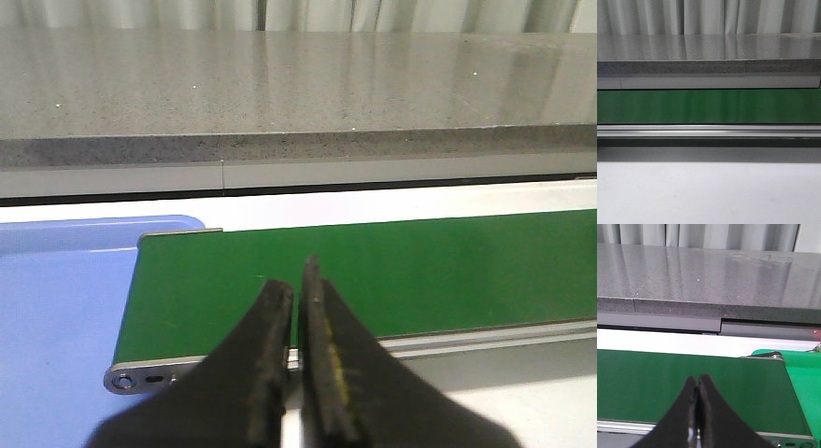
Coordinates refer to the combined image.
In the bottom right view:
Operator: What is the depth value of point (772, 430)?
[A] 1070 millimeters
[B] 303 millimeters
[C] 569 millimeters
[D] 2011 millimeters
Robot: [B]
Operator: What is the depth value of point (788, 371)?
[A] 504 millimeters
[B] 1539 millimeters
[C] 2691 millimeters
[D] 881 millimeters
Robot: [A]
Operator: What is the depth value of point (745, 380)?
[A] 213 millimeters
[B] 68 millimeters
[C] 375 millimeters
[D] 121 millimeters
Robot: [C]
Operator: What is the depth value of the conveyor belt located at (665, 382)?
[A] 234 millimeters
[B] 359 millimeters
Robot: [B]
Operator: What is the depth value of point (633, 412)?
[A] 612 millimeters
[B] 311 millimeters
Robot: [B]
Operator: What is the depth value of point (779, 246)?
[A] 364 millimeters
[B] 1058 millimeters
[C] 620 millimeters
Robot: [B]
